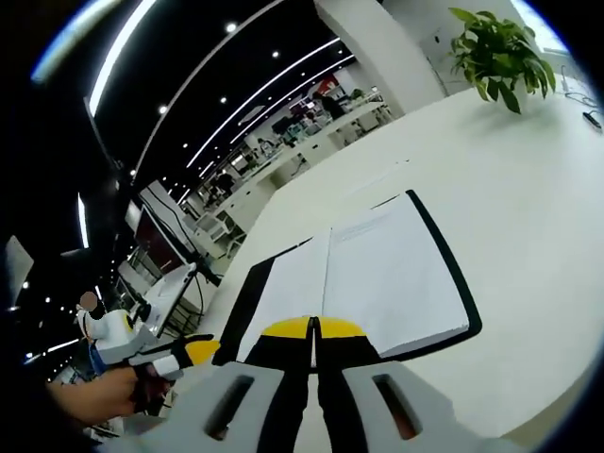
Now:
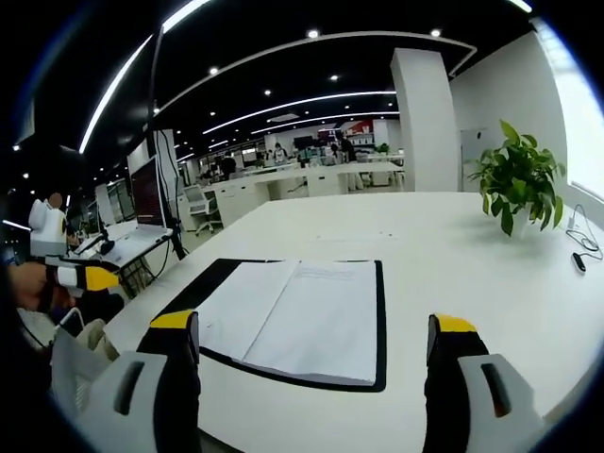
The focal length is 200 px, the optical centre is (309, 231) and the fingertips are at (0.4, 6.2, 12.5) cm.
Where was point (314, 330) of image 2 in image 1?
[380, 293]
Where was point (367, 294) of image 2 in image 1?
[415, 228]
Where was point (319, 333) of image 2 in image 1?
[386, 294]
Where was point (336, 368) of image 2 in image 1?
[422, 328]
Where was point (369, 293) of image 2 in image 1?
[416, 225]
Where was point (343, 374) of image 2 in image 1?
[433, 331]
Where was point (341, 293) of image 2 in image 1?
[388, 240]
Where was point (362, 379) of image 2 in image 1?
[456, 328]
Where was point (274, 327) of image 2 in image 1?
[334, 308]
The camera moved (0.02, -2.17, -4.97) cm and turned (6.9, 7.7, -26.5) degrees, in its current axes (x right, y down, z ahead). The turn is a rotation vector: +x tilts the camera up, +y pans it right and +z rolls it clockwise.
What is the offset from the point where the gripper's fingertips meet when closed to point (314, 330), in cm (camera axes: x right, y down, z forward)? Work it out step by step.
Same point in image 1: (380, 293)
Lens distortion: small
Corrected for the turn = (380, 293) rotated by (-6.9, -7.7, 26.5) degrees = (314, 338)
Disparity in y = 338 - 330 = 8 px, too small to triangulate
Depth ~ 28.6 cm
Right of the camera ~ 0.8 cm
Down from the camera ~ 15.5 cm
From the fingertips = (right, down, depth) - fingertips = (0.8, 15.5, 28.6) - (0.4, 6.2, 12.5) = (0.4, 9.3, 16.1) cm
Between the fingers? no
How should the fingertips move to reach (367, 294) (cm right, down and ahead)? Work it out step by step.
Same point in image 1: (415, 228)
Lens distortion: small
Corrected for the turn = (415, 228) rotated by (-6.9, -7.7, 26.5) degrees = (371, 291)
Disparity in x = 371 - 367 = 4 px, too small to triangulate
Depth ~ 34.7 cm
Right of the camera ~ 10.7 cm
Down from the camera ~ 11.7 cm
From the fingertips = (right, down, depth) - fingertips = (10.7, 11.7, 34.7) - (0.4, 6.2, 12.5) = (10.3, 5.5, 22.2) cm
Between the fingers? no
